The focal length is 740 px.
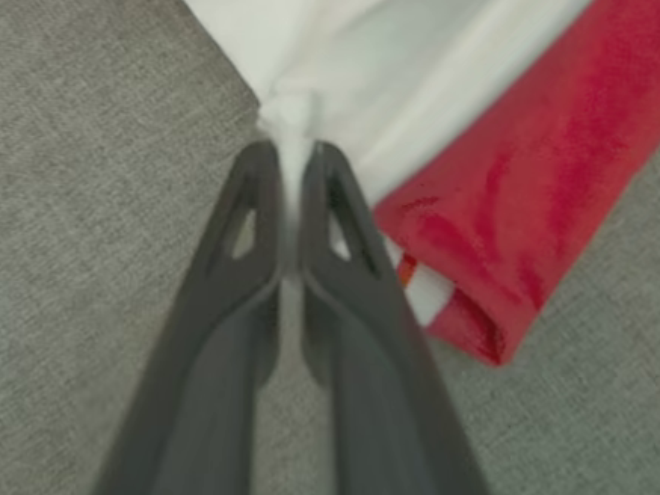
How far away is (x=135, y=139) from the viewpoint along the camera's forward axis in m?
0.16

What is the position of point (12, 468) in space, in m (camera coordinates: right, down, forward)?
(-0.068, 0.047, 0.161)

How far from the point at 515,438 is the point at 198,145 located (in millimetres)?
92

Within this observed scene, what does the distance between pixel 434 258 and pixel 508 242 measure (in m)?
0.02

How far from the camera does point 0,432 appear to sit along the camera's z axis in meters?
0.16

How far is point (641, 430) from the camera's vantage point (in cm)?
17.0

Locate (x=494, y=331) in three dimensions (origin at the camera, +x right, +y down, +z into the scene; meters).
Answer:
(0.033, 0.016, 0.159)

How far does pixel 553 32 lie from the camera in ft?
0.46

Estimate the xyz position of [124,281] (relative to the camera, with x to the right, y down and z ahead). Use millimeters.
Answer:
(-45, 7, 161)

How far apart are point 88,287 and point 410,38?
8.6 cm

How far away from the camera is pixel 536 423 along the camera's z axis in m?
0.17

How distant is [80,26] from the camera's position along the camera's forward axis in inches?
6.34

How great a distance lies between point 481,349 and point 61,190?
3.77 inches

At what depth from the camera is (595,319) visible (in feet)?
0.55

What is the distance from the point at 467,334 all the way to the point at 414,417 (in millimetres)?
89

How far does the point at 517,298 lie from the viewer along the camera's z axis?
0.517 feet

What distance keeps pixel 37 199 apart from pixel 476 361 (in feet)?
0.33

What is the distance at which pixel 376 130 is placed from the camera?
14.0 centimetres
